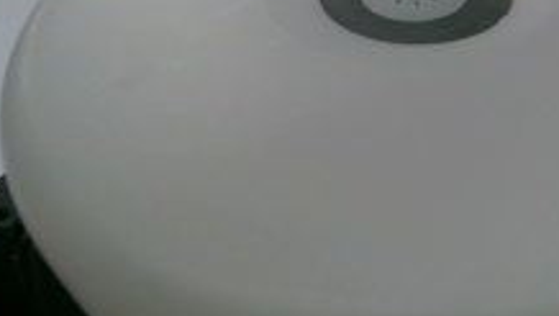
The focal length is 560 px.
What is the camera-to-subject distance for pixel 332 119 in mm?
56

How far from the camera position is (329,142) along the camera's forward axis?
55mm

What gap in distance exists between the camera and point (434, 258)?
4.7cm

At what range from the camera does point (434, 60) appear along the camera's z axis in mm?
59

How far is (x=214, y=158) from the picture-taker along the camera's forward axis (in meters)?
0.055

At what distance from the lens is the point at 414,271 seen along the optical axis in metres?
0.046

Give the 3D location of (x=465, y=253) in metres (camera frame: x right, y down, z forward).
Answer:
(0.016, 0.008, 0.046)

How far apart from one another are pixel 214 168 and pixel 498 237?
0.027 m

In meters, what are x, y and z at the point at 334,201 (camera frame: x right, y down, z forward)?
(0.005, 0.004, 0.051)

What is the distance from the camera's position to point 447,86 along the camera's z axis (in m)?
0.057

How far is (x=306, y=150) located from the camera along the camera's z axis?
5.4 cm

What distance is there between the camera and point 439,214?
0.159 feet

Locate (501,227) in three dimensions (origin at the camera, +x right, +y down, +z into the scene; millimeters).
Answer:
(19, 6, 47)
